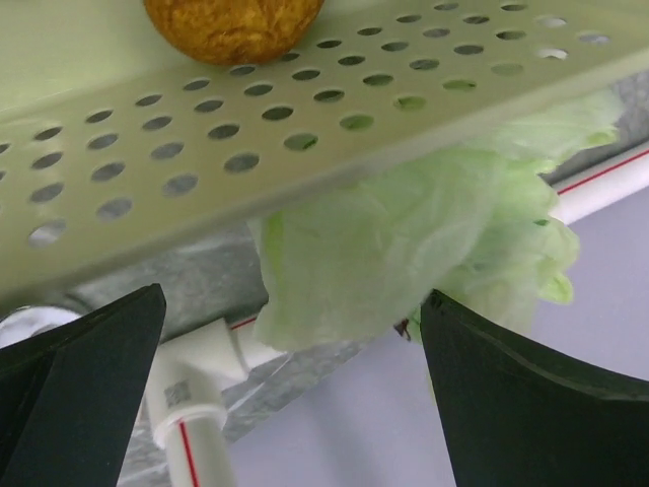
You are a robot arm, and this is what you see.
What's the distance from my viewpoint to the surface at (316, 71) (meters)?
~0.126 metres
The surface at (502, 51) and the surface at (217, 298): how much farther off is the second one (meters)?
~0.098 metres
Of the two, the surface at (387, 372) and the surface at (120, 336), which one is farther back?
the surface at (387, 372)
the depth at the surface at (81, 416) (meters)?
~0.095 metres
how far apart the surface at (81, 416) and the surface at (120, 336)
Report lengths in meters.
~0.025 metres
